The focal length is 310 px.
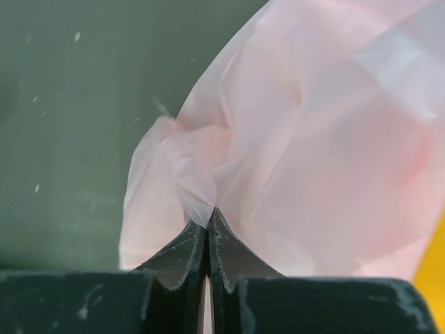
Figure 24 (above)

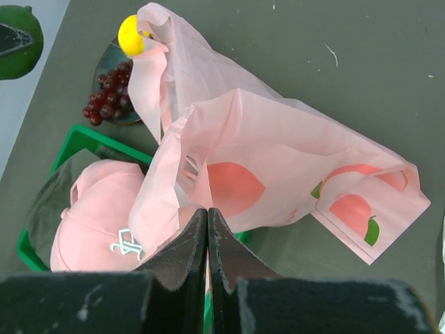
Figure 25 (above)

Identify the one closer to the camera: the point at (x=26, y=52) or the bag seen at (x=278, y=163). bag seen at (x=278, y=163)
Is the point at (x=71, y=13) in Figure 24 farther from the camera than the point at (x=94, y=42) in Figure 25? No
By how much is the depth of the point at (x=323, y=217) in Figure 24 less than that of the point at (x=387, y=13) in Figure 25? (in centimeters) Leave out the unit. 11.0
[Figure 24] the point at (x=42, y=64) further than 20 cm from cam Yes
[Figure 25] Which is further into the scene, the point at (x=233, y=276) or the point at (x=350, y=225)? point at (x=350, y=225)
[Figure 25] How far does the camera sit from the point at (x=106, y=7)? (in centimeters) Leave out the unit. 67.9
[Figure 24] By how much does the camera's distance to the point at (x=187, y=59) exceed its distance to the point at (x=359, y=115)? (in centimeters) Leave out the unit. 5.2
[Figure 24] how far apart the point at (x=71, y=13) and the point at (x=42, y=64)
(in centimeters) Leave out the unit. 6.9
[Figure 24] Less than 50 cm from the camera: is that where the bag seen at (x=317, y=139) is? Yes
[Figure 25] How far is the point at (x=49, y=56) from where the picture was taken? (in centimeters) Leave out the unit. 73.3
